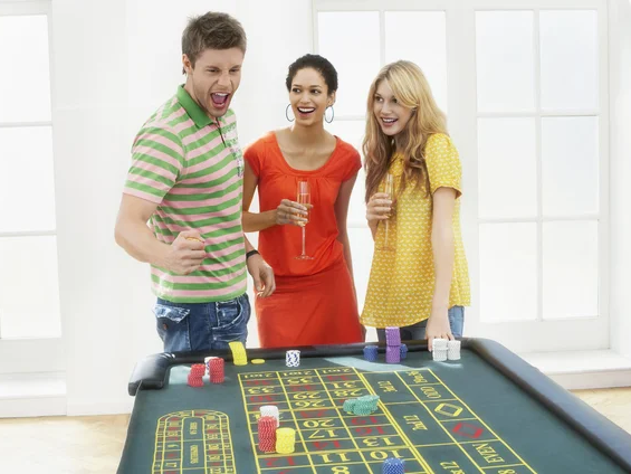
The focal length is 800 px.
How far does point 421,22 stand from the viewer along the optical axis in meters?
4.35

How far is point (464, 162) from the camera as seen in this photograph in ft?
14.3

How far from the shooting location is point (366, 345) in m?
2.28

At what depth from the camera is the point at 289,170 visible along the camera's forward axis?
2.88 m

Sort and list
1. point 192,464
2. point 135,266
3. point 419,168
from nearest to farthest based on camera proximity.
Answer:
point 192,464
point 419,168
point 135,266

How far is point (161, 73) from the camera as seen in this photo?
4.08 m

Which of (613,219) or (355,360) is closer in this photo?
(355,360)

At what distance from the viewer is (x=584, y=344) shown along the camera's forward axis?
4623mm

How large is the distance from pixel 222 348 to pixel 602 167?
2922 mm

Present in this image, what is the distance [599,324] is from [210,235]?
301 centimetres

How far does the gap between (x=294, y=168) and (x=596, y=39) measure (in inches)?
96.2

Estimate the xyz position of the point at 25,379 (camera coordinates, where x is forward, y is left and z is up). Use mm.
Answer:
(4409, 1597, -783)

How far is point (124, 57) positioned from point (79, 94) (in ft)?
0.96

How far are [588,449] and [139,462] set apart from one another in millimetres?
870

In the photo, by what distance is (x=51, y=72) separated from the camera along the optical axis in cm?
431

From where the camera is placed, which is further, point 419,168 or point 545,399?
point 419,168

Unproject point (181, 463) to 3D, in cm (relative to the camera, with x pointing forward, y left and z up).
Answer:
(151, 25, -43)

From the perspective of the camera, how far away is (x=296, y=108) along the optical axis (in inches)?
113

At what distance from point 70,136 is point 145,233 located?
7.23ft

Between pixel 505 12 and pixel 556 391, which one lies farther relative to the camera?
pixel 505 12

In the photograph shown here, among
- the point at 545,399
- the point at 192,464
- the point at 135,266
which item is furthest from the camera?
the point at 135,266

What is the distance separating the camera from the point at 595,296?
4.61 meters

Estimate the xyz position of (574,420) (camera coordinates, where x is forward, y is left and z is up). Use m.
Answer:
(1.66, -0.54, -0.38)
